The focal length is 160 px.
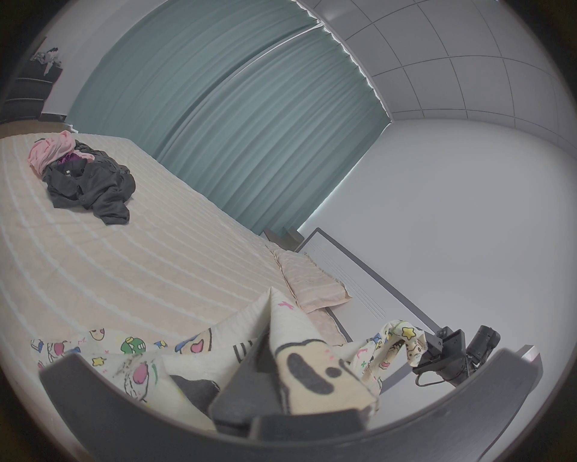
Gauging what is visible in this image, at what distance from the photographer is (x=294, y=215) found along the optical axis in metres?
1.930

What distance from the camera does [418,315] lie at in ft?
2.088

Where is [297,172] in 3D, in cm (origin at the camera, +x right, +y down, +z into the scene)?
(10.3, -66.8, 169.4)

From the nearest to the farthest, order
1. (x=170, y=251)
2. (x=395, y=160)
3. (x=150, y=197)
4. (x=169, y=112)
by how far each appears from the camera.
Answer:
(x=170, y=251) < (x=150, y=197) < (x=169, y=112) < (x=395, y=160)

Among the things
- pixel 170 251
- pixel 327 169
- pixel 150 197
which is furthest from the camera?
pixel 327 169

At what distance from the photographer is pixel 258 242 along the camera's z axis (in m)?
1.320

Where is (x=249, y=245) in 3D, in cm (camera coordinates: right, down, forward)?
(-27.5, 10.1, 109.3)

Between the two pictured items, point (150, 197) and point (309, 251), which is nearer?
point (150, 197)

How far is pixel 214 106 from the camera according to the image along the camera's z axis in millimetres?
1128

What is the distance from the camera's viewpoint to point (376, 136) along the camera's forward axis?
1808 mm

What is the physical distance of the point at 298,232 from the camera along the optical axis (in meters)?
1.952

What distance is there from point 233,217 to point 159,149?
103.0cm

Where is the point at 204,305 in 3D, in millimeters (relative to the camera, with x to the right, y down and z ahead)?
(-240, 213, 391)

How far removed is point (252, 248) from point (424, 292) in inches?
45.55

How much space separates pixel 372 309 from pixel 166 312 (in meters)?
1.046

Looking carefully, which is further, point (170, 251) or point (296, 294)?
point (296, 294)

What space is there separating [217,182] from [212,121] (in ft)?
1.950

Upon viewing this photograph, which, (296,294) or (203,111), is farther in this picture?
(203,111)

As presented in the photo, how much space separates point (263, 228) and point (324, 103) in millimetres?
1643

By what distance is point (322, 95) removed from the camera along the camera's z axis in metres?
1.385

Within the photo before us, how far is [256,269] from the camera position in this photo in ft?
2.829

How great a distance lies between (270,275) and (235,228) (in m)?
0.489

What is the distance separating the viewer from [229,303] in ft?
1.564
